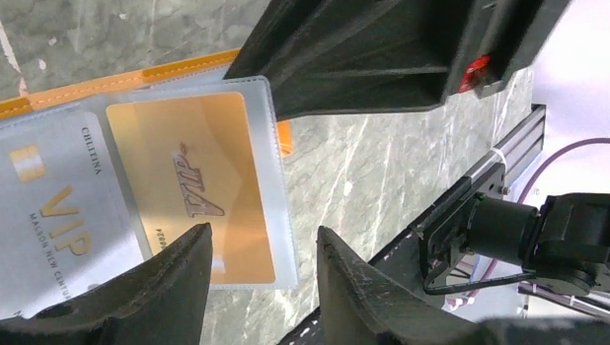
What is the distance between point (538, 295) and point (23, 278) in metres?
0.786

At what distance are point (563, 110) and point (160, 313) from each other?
0.699 m

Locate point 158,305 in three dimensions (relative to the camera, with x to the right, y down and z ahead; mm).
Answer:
(-30, 28, 86)

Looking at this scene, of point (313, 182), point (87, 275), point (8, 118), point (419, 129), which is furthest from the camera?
point (419, 129)

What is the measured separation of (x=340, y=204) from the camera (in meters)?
0.296

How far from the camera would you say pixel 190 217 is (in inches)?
6.82

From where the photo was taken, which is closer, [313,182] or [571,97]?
[313,182]

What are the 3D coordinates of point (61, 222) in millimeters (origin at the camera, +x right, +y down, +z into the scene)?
(-87, 18, 147)

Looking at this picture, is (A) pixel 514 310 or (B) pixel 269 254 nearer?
(B) pixel 269 254

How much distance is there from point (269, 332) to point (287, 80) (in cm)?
17.7

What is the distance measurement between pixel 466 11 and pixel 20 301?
0.170m

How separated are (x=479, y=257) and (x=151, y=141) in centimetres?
43.5

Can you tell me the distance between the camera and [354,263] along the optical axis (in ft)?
0.348

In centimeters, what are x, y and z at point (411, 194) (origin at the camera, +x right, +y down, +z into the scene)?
(9.2, 1.9, 37.5)

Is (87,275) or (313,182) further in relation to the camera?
(313,182)

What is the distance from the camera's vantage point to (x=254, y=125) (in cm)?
15.2

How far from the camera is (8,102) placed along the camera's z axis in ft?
0.448

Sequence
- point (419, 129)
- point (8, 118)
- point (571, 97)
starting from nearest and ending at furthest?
point (8, 118), point (419, 129), point (571, 97)

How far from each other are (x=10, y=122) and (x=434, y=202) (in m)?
0.370

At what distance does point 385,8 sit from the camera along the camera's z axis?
0.392ft

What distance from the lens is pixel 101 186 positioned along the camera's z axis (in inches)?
6.11

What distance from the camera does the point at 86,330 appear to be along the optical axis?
5.7 cm

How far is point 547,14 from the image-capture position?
5.04 inches
